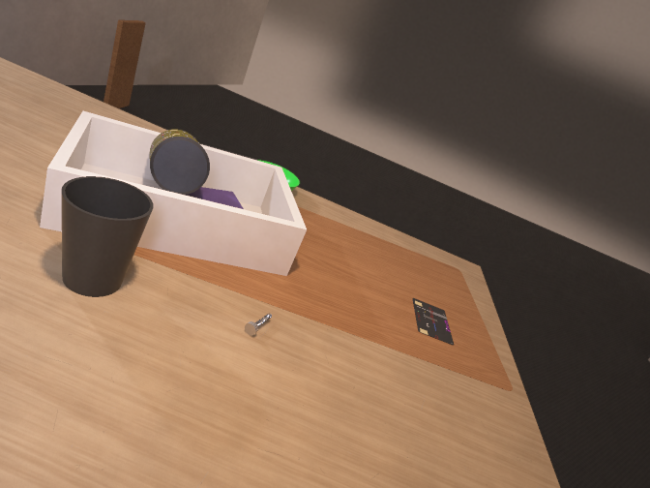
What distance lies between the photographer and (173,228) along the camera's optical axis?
55.3 centimetres

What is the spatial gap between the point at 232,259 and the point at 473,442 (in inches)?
13.64

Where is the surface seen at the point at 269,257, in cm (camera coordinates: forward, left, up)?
(60.9, 7.3, -1.7)

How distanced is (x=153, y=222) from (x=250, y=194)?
0.237 m

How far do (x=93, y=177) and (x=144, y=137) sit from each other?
0.773ft

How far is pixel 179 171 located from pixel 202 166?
30mm

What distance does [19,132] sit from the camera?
67.8 centimetres

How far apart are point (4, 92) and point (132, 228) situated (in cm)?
56.0

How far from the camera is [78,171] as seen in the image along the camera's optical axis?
0.499 m

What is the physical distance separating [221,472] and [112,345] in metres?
0.153

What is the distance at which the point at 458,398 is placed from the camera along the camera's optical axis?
555 millimetres

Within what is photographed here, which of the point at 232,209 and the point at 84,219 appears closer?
the point at 84,219

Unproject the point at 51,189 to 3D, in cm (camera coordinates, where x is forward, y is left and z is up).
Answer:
(49.4, 29.6, 5.9)

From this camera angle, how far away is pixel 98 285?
0.449 meters

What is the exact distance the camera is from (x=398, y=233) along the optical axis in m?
0.929

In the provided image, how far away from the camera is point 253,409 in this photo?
1.377 ft

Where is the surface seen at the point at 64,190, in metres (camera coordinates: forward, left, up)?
(0.415, 0.237, 0.049)

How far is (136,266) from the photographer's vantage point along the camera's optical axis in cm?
52.3

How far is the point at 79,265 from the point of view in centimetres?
43.2
